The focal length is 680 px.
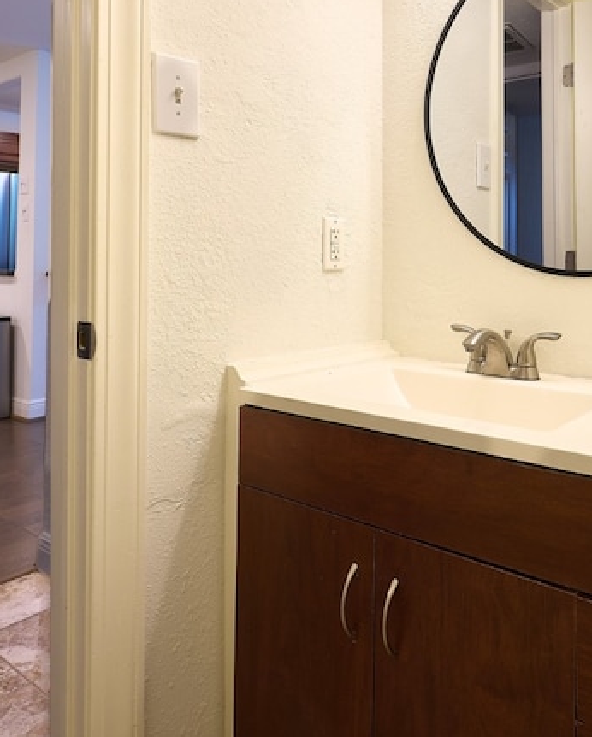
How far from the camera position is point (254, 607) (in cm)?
124

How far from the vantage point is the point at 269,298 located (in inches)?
53.9

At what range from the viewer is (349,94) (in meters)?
1.52

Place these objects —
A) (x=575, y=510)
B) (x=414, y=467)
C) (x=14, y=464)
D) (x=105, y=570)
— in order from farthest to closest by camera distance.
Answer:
(x=14, y=464)
(x=105, y=570)
(x=414, y=467)
(x=575, y=510)

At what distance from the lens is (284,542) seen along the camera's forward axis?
117cm

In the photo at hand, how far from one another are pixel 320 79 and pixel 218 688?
124 centimetres

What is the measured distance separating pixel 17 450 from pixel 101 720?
3228 mm

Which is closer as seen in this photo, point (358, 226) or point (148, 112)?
point (148, 112)

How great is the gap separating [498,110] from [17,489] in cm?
287

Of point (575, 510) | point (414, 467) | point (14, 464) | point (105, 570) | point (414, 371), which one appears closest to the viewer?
point (575, 510)

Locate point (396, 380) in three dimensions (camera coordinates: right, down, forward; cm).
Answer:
(21, 3, 140)

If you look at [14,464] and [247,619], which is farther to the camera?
[14,464]

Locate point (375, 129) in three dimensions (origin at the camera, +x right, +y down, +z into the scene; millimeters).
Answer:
(192, -562, 1587)

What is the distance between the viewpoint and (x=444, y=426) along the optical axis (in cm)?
92

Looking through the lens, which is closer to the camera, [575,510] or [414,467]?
[575,510]

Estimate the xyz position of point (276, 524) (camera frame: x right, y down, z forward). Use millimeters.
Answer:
(-28, 270, 1191)

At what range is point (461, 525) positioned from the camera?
2.96ft

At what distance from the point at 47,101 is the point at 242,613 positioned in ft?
14.6

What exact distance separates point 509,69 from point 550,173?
0.24 metres

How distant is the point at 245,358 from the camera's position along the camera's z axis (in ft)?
4.38

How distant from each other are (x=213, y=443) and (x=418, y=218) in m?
0.70

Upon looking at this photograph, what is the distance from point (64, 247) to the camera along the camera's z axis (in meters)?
1.13

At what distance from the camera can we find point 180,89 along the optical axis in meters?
1.18
